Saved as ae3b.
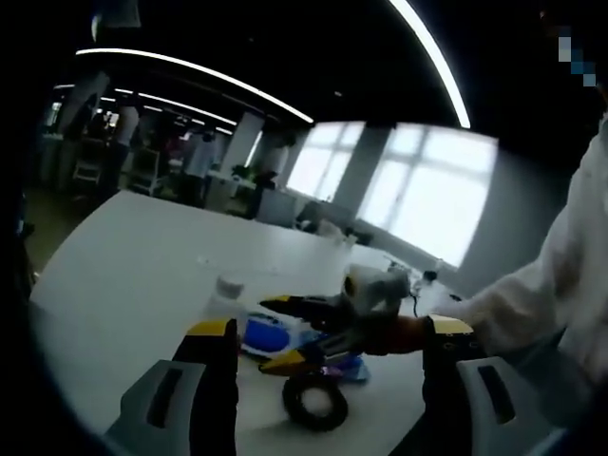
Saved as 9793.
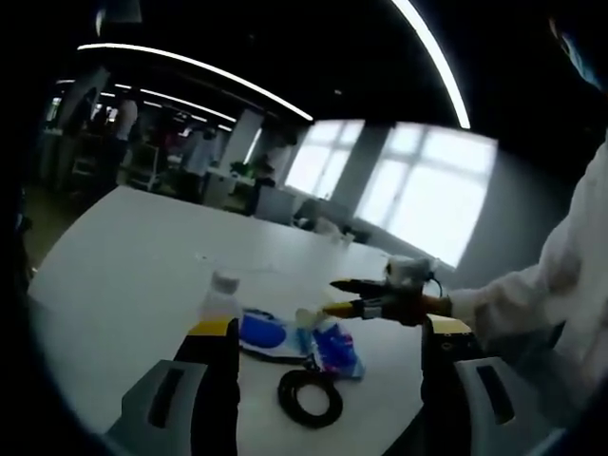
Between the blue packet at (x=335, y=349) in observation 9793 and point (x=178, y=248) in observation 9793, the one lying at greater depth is point (x=178, y=248) in observation 9793.
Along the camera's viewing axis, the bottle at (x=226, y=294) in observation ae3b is 18 cm out.
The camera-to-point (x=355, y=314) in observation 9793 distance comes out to 33 cm.
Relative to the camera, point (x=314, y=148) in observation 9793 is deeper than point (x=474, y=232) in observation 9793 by 230 cm.
